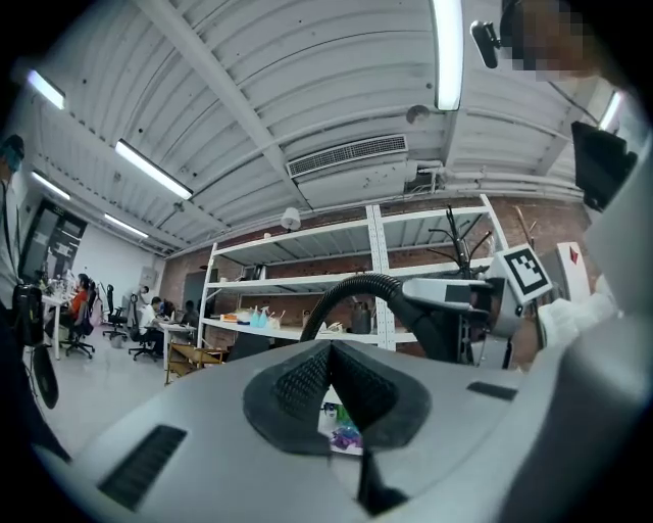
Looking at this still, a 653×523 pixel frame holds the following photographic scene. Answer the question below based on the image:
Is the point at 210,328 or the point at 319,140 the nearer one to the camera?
the point at 319,140

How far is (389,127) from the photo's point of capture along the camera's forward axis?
125.6 cm

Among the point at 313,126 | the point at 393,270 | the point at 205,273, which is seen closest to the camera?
the point at 393,270

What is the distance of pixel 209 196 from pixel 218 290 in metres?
1.630

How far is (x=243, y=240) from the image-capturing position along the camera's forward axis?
8.653 feet

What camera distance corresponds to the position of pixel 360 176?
155.6 centimetres

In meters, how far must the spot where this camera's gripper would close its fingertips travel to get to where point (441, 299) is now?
0.116

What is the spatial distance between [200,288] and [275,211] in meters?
1.854

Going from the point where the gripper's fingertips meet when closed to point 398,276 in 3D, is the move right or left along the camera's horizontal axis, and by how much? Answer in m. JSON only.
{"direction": "right", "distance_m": 0.454}

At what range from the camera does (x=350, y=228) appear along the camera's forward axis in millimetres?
1227

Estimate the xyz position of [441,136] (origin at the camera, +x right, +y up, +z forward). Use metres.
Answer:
(1.262, 1.424, 1.223)

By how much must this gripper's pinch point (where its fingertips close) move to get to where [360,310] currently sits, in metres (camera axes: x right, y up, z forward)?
(0.202, -0.272, 0.900)

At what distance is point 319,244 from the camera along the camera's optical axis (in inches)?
61.88

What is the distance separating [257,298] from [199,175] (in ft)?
6.628

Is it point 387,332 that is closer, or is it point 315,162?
point 387,332

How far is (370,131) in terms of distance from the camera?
1.326 m

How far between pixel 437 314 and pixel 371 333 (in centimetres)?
93.1

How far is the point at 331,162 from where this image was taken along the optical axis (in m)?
1.446

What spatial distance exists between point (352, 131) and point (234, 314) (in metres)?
2.404

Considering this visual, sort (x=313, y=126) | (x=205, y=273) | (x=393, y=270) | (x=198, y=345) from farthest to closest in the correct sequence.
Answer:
(x=205, y=273) → (x=198, y=345) → (x=313, y=126) → (x=393, y=270)

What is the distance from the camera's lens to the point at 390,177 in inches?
60.49

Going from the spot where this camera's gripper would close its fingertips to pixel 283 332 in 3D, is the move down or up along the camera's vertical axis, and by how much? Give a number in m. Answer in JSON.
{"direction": "down", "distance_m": 0.488}

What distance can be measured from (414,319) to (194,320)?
10.448ft

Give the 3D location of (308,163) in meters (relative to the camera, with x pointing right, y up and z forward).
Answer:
(-0.224, 1.050, 1.482)

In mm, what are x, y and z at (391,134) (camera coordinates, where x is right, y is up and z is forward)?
(670, 1393, 1331)

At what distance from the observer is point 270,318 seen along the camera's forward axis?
1.333m

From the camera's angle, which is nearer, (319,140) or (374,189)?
(319,140)
